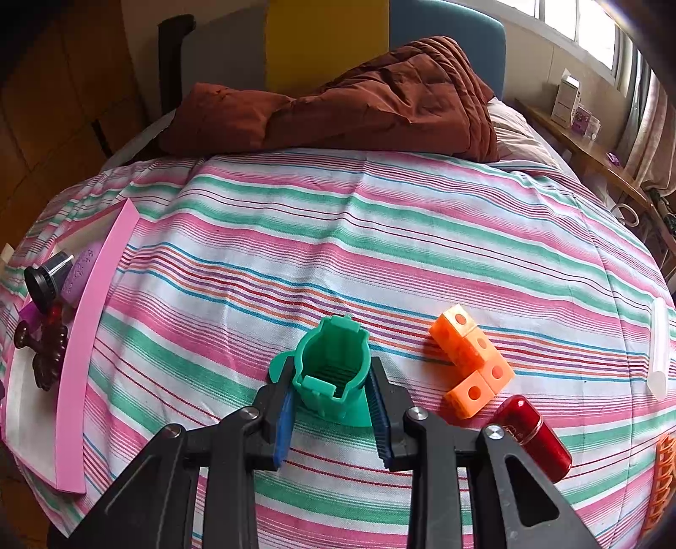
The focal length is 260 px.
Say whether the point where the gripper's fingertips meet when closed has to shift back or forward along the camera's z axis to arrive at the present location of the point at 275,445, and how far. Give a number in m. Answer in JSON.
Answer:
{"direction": "back", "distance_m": 0.061}

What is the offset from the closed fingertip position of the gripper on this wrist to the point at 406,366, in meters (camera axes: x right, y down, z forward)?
(0.043, 0.006, 0.019)

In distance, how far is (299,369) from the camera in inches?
4.00

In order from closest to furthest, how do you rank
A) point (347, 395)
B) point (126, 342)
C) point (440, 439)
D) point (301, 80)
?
point (440, 439)
point (347, 395)
point (126, 342)
point (301, 80)

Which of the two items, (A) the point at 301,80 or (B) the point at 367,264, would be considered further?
(A) the point at 301,80

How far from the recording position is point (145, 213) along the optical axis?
246 millimetres

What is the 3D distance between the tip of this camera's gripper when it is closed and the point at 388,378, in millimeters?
37

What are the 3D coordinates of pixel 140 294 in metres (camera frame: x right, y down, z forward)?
(-0.152, 0.000, 0.165)

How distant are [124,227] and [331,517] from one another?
31.1 centimetres

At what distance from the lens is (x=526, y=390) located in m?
0.131

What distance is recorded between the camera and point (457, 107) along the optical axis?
0.253m

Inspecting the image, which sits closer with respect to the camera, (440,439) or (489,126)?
(440,439)

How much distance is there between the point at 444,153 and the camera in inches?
11.07

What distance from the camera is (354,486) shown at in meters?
0.109

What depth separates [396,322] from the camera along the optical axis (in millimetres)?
164

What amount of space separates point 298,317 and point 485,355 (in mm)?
118

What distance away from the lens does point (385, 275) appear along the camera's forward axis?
0.184 meters

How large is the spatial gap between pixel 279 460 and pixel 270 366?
0.079 meters

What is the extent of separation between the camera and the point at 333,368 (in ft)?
0.439

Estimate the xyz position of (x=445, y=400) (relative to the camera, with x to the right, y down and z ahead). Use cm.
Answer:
(6.7, 6.3, 13.5)

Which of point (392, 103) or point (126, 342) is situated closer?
point (126, 342)

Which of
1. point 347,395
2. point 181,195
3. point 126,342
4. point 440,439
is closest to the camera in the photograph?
point 440,439

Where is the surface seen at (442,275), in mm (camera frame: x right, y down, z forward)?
(83, -15, 183)

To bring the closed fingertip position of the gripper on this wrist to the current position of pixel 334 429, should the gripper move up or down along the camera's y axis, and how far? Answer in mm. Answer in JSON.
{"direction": "down", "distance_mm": 37}

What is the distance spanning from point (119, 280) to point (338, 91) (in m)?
0.327

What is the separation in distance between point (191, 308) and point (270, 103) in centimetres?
27.8

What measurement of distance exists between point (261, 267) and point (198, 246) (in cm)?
6.9
